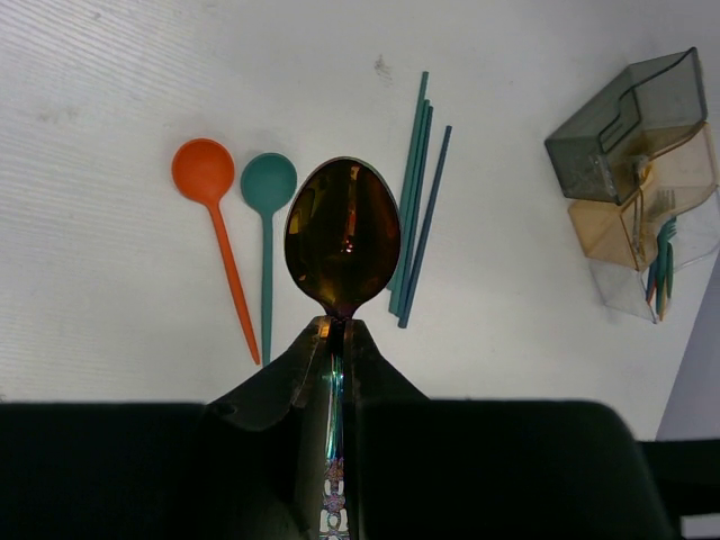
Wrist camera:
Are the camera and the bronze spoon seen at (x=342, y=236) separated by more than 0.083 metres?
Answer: yes
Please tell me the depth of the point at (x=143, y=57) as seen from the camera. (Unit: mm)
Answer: 273
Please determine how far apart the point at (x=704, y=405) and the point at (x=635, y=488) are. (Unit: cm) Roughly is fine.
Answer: 84
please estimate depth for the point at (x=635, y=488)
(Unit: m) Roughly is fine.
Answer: 0.03
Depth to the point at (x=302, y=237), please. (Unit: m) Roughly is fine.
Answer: 0.12
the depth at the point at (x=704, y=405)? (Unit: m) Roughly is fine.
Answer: 0.66
